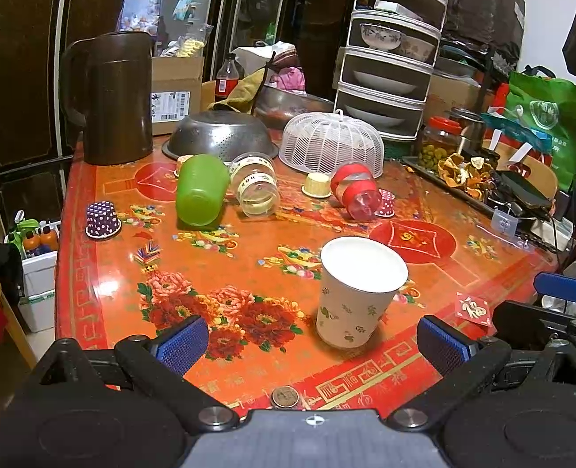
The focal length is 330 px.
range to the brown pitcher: 19.4 in.
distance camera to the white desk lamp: No white desk lamp in this image.
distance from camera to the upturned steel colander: 22.9 in.
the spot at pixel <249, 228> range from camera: 16.3 in.
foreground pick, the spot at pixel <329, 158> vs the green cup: The green cup.
